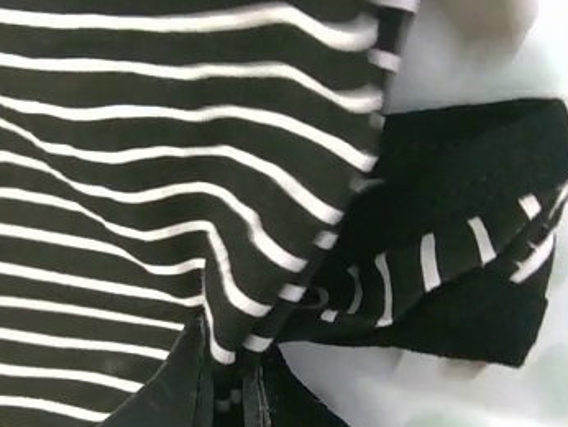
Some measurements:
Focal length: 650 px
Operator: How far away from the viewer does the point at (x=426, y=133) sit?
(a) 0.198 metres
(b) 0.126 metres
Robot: b
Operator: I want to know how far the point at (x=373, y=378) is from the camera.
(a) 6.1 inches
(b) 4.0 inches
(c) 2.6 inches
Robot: a
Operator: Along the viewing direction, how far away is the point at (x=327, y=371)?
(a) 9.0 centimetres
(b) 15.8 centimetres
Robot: b
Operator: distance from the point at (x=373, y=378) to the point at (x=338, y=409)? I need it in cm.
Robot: 1.4 centimetres
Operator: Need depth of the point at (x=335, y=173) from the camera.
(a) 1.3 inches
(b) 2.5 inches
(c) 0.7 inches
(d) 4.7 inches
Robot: d
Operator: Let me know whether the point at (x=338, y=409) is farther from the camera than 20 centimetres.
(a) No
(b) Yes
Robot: a
